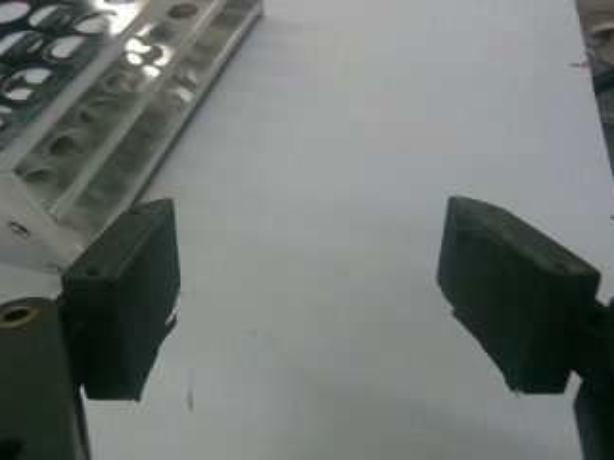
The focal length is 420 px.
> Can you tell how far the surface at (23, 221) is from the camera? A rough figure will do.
0.15 meters
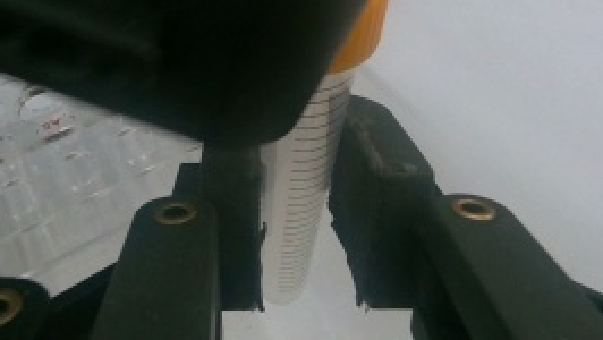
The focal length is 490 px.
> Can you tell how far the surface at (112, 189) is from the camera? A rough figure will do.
0.19 meters
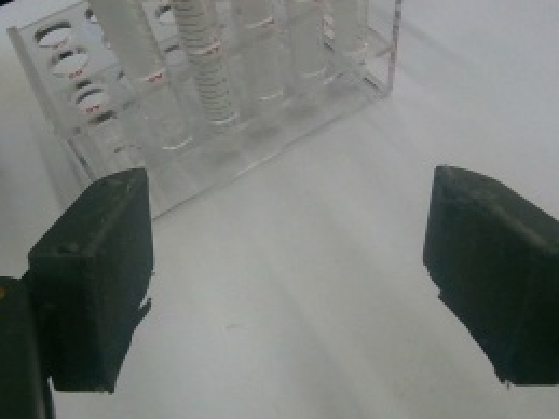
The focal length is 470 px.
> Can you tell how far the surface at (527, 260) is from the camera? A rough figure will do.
0.07 meters
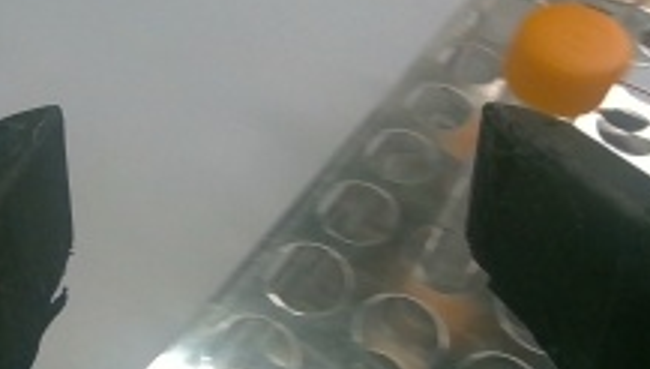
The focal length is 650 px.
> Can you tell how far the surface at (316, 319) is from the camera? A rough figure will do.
0.15 meters
